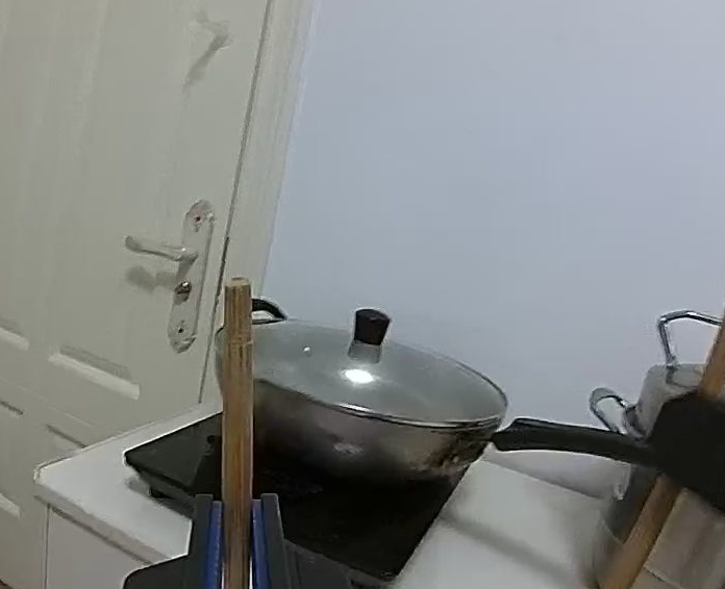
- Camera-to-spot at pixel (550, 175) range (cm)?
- 83.9cm
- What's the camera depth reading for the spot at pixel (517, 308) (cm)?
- 86.7cm
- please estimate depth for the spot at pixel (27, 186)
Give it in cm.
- 116.7cm
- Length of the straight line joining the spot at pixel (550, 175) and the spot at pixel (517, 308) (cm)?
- 18.5cm
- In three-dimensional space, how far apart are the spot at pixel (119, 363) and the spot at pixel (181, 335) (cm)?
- 16.5cm
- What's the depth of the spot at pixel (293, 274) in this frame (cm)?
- 97.8cm
